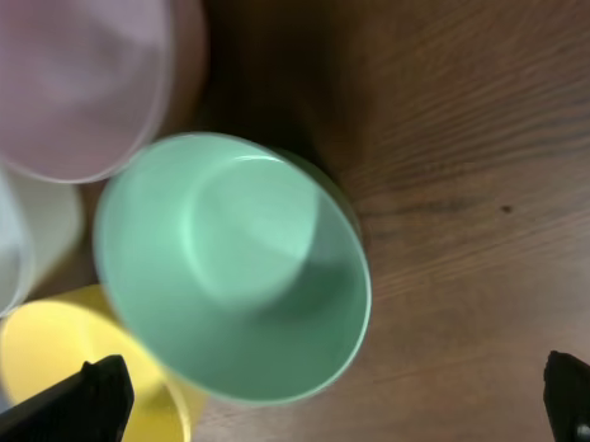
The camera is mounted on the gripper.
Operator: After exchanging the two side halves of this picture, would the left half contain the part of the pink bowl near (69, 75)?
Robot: No.
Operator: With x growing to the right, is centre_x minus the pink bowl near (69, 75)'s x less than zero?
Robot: No.
